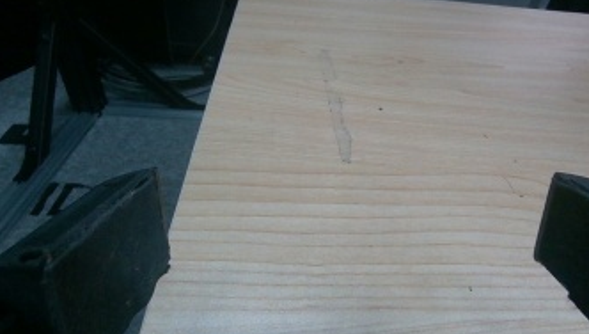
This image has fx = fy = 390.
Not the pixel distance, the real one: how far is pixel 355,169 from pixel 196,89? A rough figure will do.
131 centimetres.

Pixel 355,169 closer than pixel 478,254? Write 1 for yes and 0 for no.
0

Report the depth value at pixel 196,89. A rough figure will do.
142 centimetres.

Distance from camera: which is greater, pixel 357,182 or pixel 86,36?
Pixel 86,36.

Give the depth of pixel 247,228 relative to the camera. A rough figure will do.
17 centimetres.

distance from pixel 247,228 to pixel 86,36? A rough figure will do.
112 centimetres.

